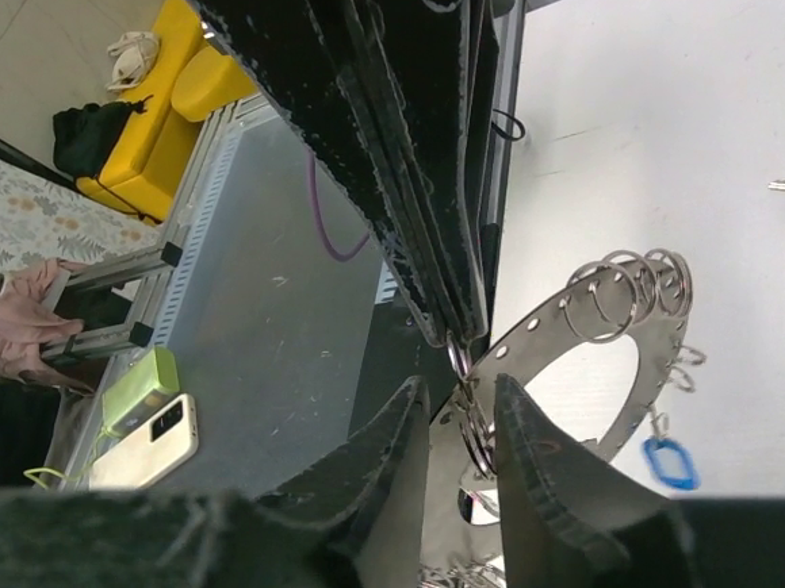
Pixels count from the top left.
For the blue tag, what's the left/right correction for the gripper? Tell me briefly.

For the blue tag: 142 millimeters right.

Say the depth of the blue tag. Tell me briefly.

I'd say 370 millimeters.

